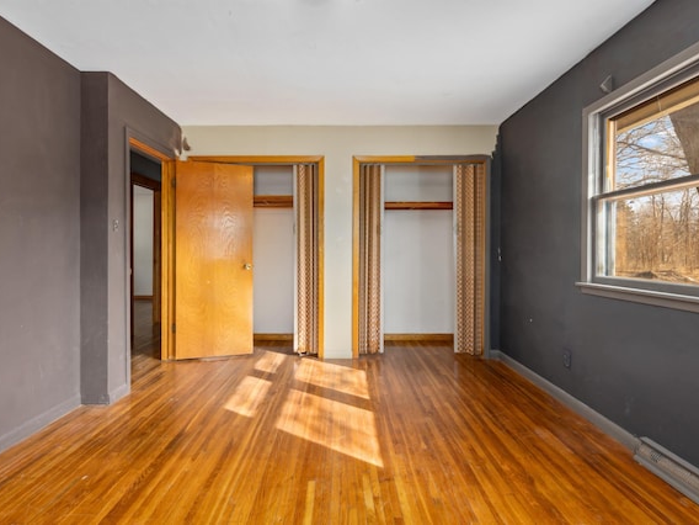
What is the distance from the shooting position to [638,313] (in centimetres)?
226

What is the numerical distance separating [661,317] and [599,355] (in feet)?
1.87

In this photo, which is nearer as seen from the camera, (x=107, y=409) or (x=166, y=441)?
(x=166, y=441)

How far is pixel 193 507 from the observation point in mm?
1689

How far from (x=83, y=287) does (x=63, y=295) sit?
0.58 ft

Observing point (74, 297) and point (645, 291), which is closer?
point (645, 291)

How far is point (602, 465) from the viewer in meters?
2.09

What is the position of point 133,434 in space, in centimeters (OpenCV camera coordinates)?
(-135, 107, 236)

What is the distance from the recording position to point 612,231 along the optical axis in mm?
2602

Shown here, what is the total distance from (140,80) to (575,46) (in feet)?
10.3

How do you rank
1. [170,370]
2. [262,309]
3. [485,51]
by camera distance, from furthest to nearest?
[262,309] → [170,370] → [485,51]

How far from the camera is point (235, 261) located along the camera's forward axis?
4.14 metres

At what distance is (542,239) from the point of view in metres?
3.31

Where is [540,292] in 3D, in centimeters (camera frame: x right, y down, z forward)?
(163, 26, 334)

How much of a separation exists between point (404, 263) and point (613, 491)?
3.22m

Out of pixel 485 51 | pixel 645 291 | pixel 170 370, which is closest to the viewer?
pixel 645 291

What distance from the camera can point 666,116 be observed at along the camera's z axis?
2.18 metres

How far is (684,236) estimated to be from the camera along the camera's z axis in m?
2.06

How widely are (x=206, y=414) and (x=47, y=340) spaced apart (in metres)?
1.15

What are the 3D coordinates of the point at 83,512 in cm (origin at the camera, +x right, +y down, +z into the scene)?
(-117, 110, 165)

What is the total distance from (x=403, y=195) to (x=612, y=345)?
286 cm

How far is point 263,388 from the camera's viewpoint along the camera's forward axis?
3.20m

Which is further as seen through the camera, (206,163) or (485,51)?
(206,163)
